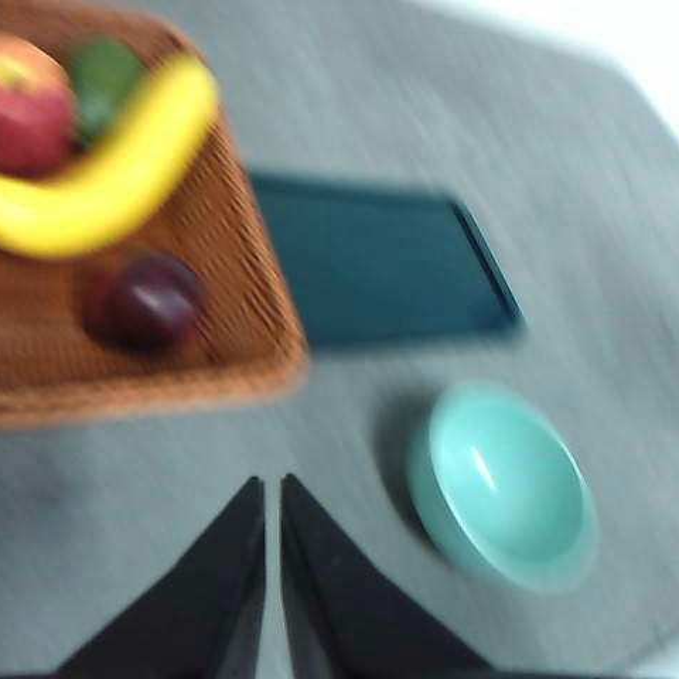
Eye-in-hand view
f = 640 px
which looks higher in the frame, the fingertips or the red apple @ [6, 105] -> the red apple @ [6, 105]
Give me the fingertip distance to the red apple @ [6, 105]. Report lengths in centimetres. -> roughly 29.3 centimetres
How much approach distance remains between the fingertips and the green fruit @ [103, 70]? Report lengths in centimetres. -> roughly 32.4 centimetres
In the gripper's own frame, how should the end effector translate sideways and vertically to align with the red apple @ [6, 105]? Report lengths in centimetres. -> left: 13.9 centimetres, then up: 6.8 centimetres
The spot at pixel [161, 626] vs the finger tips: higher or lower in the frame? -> lower
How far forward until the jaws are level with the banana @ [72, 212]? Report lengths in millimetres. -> roughly 242 millimetres
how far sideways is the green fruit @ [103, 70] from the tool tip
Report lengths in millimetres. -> left: 105 millimetres
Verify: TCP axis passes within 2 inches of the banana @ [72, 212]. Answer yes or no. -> no
